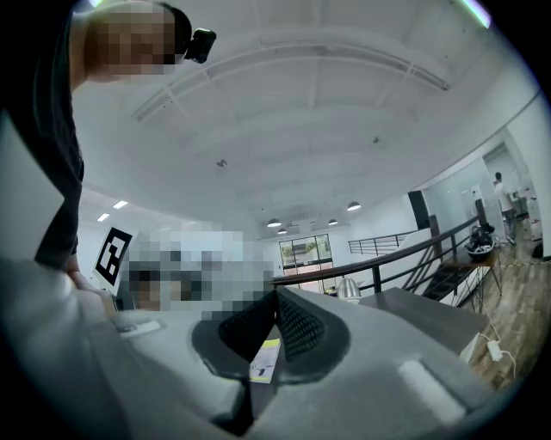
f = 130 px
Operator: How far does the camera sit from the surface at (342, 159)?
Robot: 11.3 feet.
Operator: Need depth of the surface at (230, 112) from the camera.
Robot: 5.8 feet.
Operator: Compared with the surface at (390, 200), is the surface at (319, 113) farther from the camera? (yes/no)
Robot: No.
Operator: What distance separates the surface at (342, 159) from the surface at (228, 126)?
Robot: 10.5 feet.
